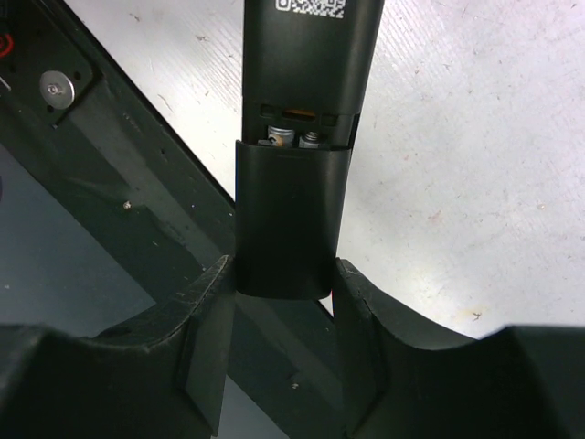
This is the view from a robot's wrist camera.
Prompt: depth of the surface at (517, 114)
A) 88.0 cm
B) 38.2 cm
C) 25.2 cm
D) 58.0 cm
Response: C

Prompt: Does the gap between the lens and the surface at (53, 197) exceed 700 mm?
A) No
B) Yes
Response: A

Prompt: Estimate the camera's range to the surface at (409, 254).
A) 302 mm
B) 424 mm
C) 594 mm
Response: A

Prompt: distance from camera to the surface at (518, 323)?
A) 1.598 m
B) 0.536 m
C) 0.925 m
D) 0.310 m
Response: D

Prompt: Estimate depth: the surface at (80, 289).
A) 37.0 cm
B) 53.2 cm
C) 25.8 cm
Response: A

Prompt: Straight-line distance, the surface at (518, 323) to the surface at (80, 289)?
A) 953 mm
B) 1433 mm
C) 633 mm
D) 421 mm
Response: D

